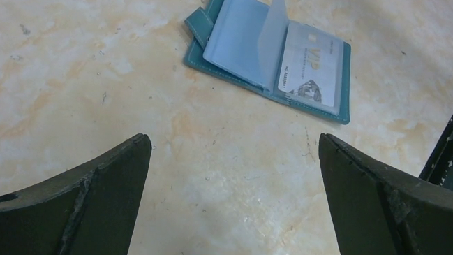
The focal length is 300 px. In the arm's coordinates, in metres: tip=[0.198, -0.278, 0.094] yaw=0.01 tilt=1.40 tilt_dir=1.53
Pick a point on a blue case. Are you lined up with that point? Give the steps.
Blue case: pixel (247, 67)
Where the gripper would land if lowered vertically: (200, 184)
Error right in the picture ~ 0.033 m
Error up in the picture ~ 0.099 m
Picture right, in the arm's axes = (cos(yaw), sin(yaw)) = (cos(0.01), sin(0.01)) = (1.000, 0.010)
Picture up, in the arm's axes = (-sin(yaw), cos(yaw)) = (-0.010, 1.000)
Move = error right * picture right + error up * picture up = 0.033 * (1.000, 0.010) + 0.099 * (-0.010, 1.000) = (0.032, 0.099) m
Target = tip + move = (0.198, -0.278) + (0.032, 0.099) = (0.230, -0.179) m
Distance to move = sqrt(0.032**2 + 0.099**2) = 0.104 m
Lined up (within 0.02 m)? 0.104 >= 0.02, so no
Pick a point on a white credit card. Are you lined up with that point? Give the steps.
White credit card: pixel (309, 83)
Where the gripper would land if lowered vertically: (200, 184)
Error right in the picture ~ 0.094 m
Error up in the picture ~ 0.096 m
Picture right, in the arm's axes = (cos(yaw), sin(yaw)) = (cos(0.01), sin(0.01)) = (1.000, 0.010)
Picture up, in the arm's axes = (-sin(yaw), cos(yaw)) = (-0.010, 1.000)
Move = error right * picture right + error up * picture up = 0.094 * (1.000, 0.010) + 0.096 * (-0.010, 1.000) = (0.093, 0.097) m
Target = tip + move = (0.198, -0.278) + (0.093, 0.097) = (0.291, -0.181) m
Distance to move = sqrt(0.093**2 + 0.097**2) = 0.134 m
Lined up (within 0.02 m)? 0.134 >= 0.02, so no
